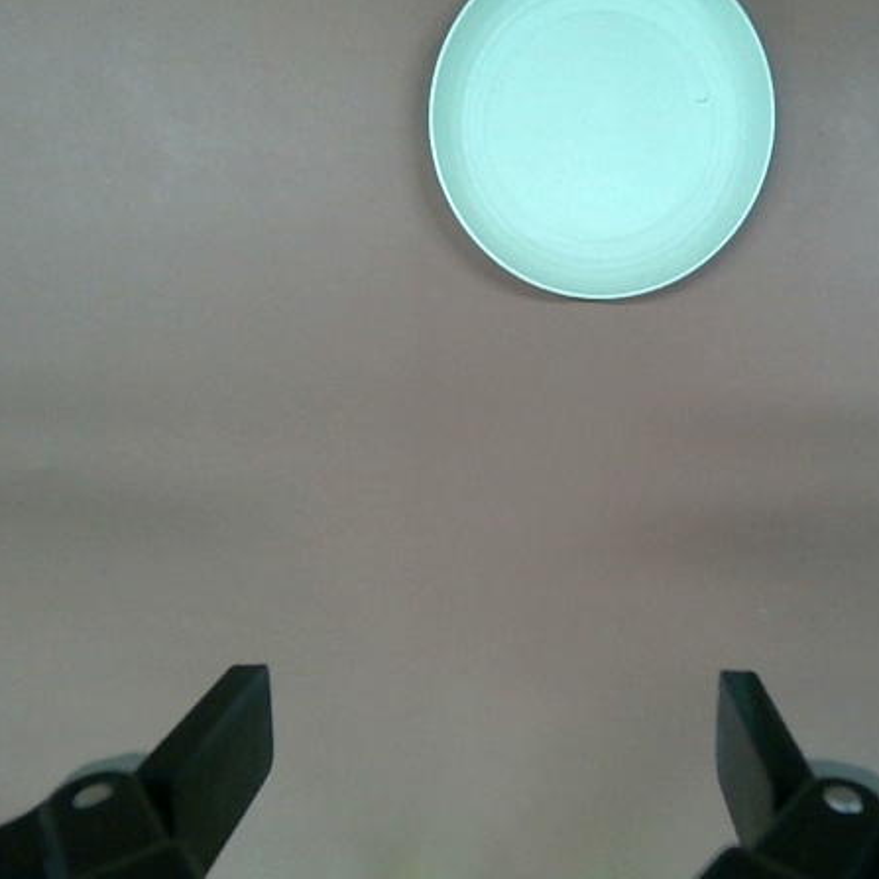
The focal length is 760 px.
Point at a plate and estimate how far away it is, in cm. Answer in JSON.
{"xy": [600, 101], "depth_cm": 51.0}
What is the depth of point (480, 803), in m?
0.63
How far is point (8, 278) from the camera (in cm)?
52.9
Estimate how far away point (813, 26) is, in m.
0.51
